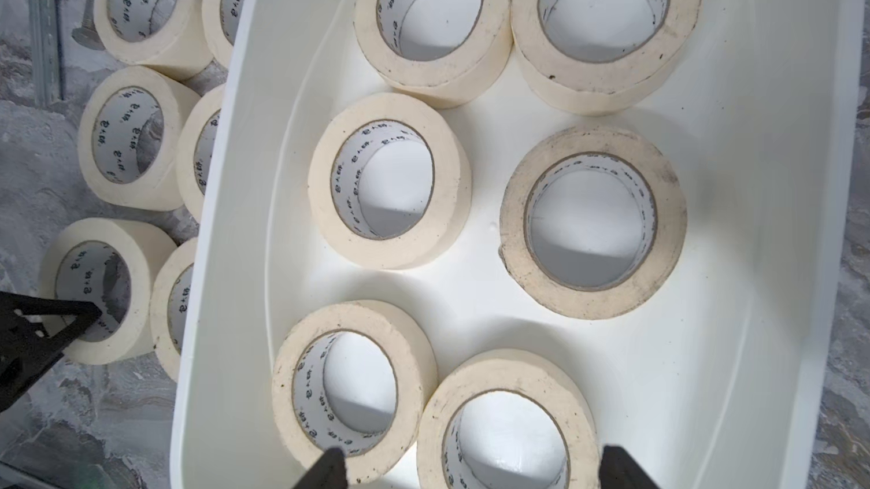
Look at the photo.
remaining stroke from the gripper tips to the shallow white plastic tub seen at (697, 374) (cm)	12.8
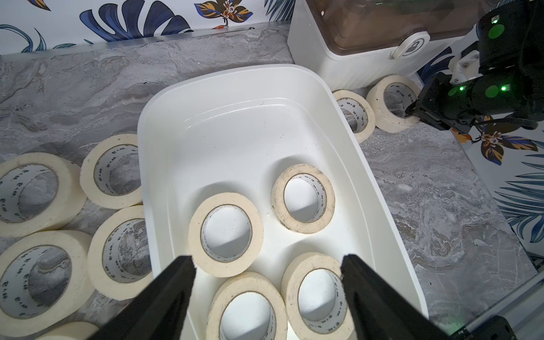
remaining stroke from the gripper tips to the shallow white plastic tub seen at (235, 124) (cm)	31.7
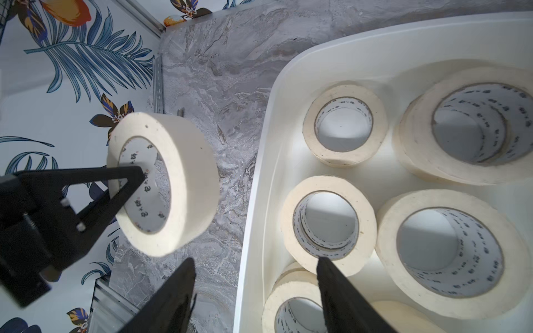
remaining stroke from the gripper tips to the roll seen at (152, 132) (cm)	8.6
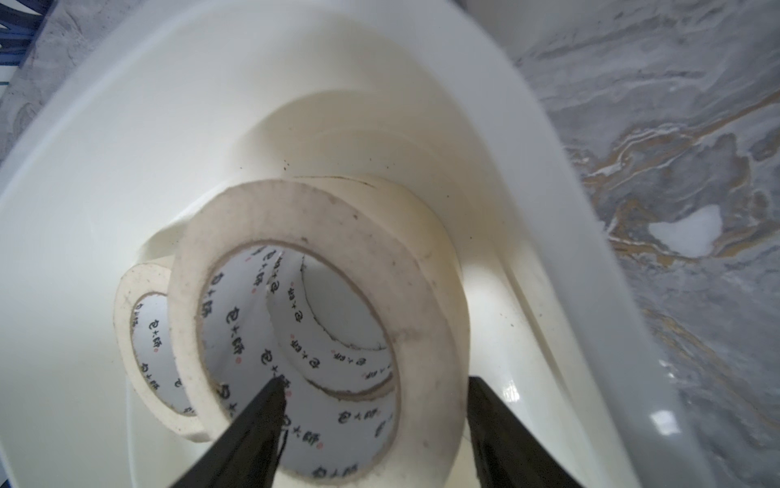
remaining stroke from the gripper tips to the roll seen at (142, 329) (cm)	7.7
